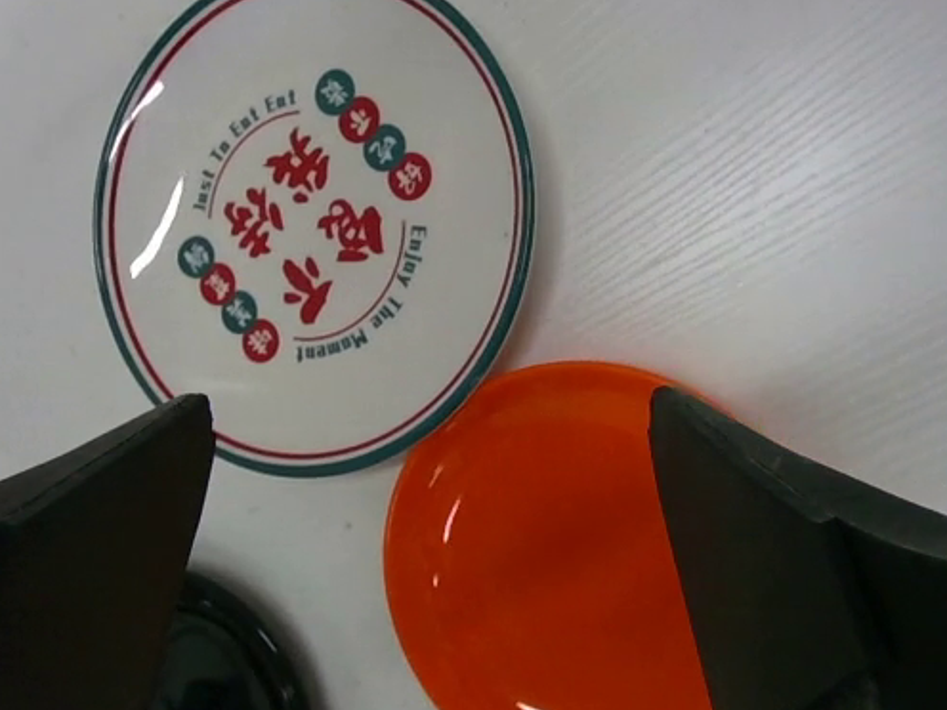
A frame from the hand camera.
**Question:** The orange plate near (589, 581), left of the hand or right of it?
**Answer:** right

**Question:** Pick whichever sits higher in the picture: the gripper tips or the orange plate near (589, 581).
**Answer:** the gripper tips

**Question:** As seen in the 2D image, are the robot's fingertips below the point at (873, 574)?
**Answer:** no

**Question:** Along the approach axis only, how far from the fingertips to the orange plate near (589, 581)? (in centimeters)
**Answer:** 1.5

